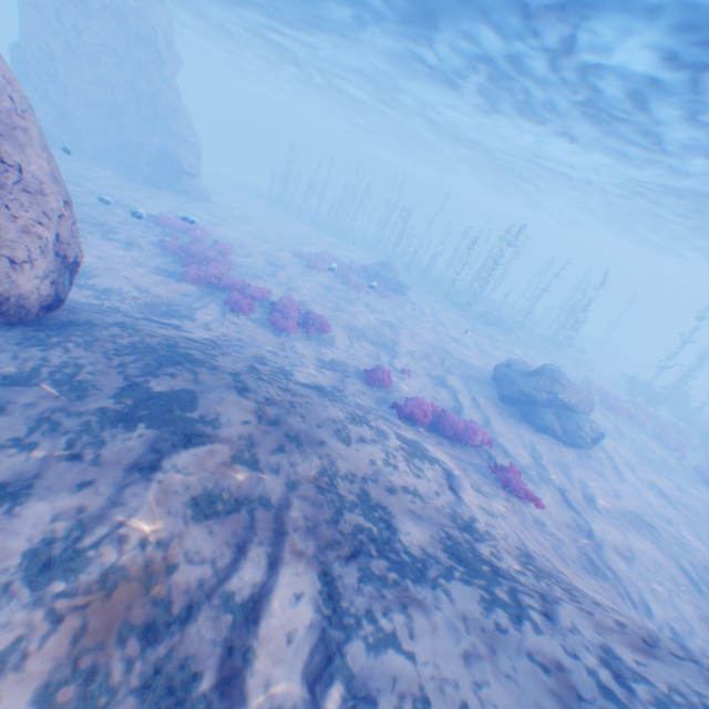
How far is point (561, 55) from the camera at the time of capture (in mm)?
13430

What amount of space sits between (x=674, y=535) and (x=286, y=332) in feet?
46.8

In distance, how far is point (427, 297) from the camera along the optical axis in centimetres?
3011

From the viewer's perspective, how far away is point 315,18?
1989 cm

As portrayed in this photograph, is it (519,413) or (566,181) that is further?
(566,181)

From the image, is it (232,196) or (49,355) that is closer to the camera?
(49,355)

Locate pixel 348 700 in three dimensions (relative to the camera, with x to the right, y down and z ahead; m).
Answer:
(-0.05, 3.12, 3.19)

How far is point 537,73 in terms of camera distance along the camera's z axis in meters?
15.4

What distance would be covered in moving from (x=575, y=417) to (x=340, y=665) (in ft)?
48.8

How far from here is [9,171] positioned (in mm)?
6145

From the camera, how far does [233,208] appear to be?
31.0 meters

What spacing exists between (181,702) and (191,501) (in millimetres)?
1746

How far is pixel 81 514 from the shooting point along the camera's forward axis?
354 cm

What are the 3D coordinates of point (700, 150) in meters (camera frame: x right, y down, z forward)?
(15.34, -9.06, 15.71)

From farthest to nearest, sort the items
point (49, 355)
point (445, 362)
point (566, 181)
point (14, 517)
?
point (566, 181), point (445, 362), point (49, 355), point (14, 517)

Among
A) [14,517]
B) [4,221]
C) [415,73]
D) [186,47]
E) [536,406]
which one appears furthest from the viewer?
[186,47]

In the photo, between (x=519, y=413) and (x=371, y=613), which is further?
(x=519, y=413)

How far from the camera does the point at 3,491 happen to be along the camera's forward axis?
3535 mm

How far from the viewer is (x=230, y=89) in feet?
239

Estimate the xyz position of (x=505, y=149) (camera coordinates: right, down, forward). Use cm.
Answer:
(1226, -1667, 2875)

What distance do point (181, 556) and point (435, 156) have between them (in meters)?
52.2

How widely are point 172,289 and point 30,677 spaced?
12.2 meters

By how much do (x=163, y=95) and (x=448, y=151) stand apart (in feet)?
91.9
